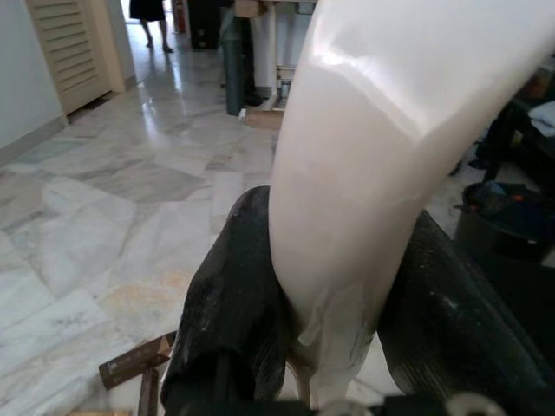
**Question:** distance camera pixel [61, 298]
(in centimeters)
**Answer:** Roughly 105.0 centimeters.

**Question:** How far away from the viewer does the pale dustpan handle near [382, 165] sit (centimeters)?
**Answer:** Roughly 6.5 centimeters.

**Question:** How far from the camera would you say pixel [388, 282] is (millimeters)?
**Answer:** Roughly 60 millimeters.

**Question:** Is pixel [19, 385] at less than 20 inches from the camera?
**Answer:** No.

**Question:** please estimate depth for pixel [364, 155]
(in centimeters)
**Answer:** Roughly 6.6 centimeters.

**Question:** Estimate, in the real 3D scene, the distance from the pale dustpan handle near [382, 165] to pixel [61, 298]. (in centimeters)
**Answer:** Roughly 122.2 centimeters.

